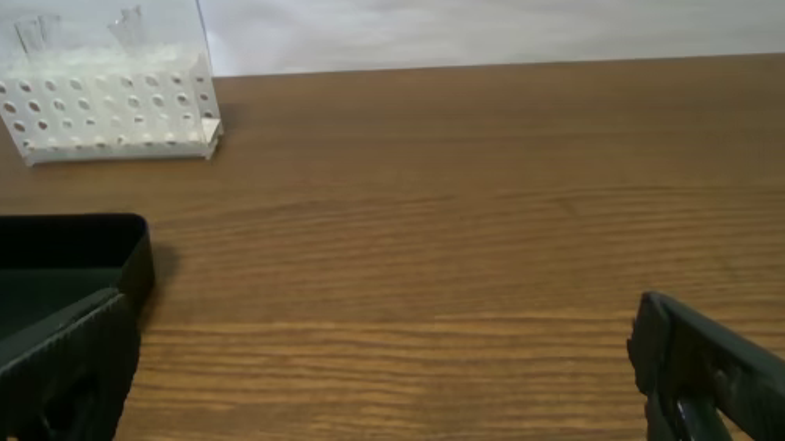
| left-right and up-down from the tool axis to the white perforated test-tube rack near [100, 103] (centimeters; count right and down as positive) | -25, 9 |
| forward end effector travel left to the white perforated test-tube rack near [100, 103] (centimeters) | 34 |
